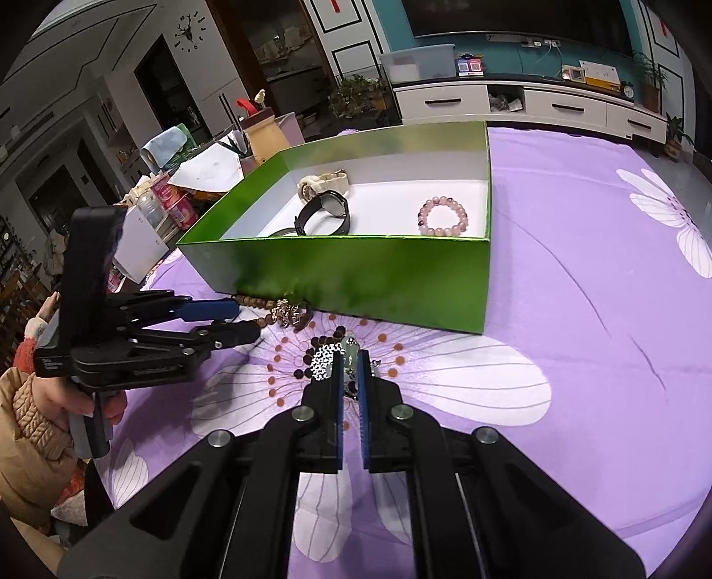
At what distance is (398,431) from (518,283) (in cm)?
15.3

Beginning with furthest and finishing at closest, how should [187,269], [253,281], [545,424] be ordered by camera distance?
[187,269] → [253,281] → [545,424]

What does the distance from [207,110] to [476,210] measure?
10.722 feet

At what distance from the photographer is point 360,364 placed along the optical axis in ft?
0.372

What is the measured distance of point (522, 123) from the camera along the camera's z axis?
1250 millimetres

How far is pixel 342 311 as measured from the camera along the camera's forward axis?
200 mm

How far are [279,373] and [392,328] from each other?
87mm

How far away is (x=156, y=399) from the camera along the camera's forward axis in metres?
0.203

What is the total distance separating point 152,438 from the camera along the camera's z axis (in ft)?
0.562

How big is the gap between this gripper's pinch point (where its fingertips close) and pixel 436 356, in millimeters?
59

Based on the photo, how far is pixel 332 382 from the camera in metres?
0.099

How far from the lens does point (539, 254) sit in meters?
0.182

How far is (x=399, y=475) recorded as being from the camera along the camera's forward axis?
0.389 ft

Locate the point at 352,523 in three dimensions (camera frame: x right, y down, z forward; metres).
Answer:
(0.000, 0.122, 0.105)

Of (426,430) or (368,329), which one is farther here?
(368,329)

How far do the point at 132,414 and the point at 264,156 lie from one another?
1.423 ft

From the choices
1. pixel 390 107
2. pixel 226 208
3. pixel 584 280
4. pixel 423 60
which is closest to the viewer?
pixel 584 280

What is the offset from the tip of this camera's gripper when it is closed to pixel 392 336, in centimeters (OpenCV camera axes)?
(2.6, -0.5, 5.0)

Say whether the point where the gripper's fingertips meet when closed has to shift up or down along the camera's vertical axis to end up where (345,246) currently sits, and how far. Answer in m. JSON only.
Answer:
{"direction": "up", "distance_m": 0.059}

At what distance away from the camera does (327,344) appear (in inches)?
7.55

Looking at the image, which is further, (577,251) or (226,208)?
(226,208)

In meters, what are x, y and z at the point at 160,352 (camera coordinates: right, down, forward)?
(-0.110, 0.036, 0.126)

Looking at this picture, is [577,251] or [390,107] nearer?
[577,251]

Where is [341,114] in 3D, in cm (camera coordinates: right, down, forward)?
(-8.2, -130.5, 174.0)

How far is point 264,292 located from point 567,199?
321 mm

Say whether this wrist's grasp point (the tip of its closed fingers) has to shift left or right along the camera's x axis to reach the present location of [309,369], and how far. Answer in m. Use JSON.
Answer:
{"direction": "left", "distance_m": 0.030}

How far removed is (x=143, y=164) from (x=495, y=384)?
4.185 meters
